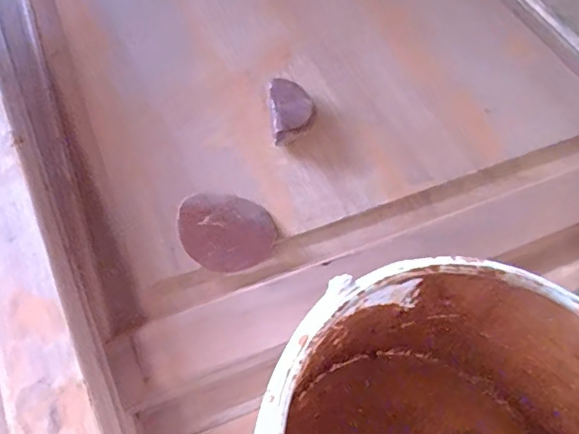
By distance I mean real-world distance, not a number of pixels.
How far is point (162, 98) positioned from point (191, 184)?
130 millimetres

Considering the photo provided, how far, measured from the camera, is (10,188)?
40.1 centimetres

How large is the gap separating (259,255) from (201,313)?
0.073 meters

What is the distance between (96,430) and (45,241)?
0.148 metres

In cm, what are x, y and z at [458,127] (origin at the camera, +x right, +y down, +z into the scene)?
(19.1, -10.1, 57.0)

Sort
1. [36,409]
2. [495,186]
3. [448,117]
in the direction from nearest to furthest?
[36,409]
[495,186]
[448,117]

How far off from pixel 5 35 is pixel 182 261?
349 millimetres

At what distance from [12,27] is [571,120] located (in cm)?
63.8

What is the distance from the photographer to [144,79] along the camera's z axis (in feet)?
1.906

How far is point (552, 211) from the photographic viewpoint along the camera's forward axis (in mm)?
484

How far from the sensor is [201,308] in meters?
0.414

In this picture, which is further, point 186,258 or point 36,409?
point 186,258

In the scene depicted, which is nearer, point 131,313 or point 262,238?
point 131,313

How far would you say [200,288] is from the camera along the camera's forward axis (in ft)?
1.416

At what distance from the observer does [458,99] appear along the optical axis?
0.589 meters

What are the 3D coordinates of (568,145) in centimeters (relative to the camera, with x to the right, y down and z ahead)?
(30.1, -7.7, 54.3)

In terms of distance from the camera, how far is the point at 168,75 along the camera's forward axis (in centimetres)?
57.7

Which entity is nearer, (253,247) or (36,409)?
(36,409)

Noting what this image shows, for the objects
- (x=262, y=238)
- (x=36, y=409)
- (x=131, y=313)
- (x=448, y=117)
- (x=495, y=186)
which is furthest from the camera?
(x=448, y=117)

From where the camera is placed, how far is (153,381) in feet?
1.234

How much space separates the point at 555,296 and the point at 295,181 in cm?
29.5

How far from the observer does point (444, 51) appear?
2.029 ft

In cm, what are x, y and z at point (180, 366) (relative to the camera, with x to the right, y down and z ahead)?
(-8.3, 11.4, 38.5)
